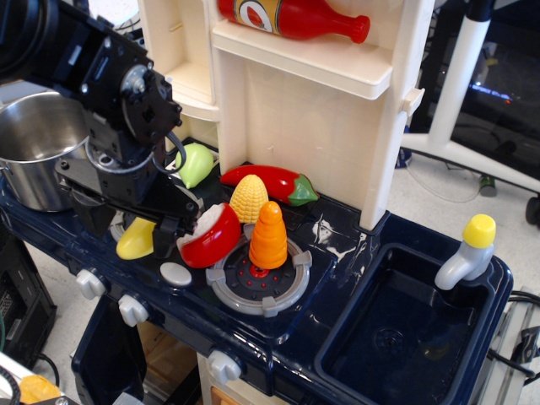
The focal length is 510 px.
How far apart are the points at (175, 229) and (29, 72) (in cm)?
17.4
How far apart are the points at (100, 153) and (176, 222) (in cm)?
7.5
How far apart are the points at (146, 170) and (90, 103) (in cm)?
10.0
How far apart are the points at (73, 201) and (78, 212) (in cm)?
1.4
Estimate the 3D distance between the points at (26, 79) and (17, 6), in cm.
3.8
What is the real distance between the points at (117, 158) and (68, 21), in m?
0.109
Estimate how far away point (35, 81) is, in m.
0.207
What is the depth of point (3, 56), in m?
0.174
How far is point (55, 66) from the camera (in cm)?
21.0
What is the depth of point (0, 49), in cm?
17.2
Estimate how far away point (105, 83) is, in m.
0.234
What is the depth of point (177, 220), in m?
0.356
